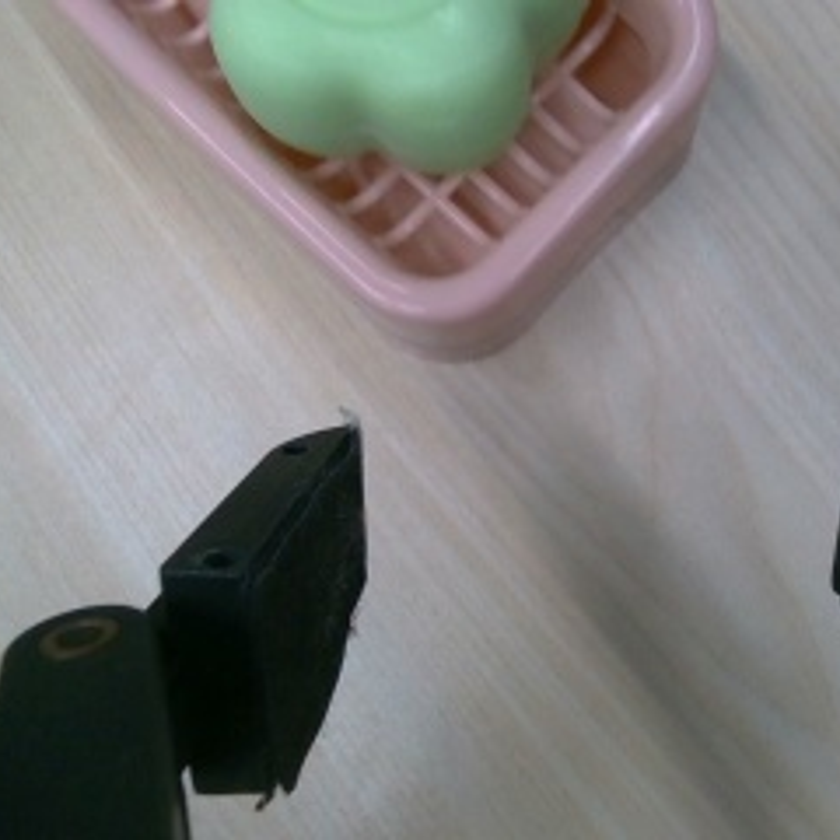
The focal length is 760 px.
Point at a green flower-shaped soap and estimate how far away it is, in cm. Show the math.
Pixel: (397, 78)
Edge pixels: (232, 85), (530, 85)
Apparent size = 530 - 232 = 298 px
Physical size ≈ 4.8 cm
Distance = focal length * physical size / apparent size = 760 * 4.8 / 298 = 12.2 cm
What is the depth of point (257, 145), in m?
0.135
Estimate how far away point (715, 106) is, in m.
0.167
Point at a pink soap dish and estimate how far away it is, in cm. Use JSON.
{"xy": [453, 250], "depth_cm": 15.8}
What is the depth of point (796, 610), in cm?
16.0
